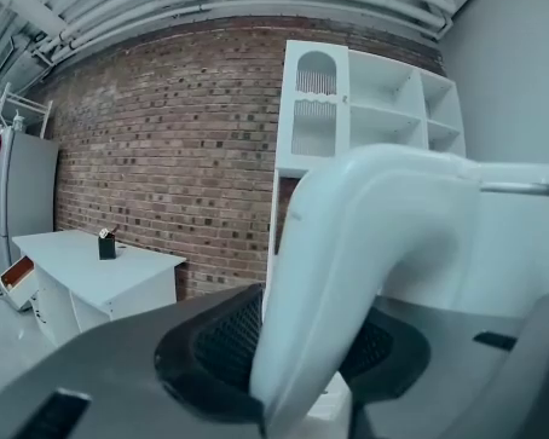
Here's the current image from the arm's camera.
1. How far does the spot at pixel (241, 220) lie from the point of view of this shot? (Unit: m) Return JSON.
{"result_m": 1.094}
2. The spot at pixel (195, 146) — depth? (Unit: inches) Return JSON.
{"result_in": 42.1}
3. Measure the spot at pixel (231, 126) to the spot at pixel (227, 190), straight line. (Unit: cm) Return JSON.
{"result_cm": 40.5}
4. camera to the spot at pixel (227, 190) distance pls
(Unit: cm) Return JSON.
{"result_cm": 108.1}
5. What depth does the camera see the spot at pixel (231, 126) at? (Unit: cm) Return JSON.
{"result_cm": 103.9}
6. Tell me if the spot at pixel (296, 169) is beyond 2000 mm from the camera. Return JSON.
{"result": false}
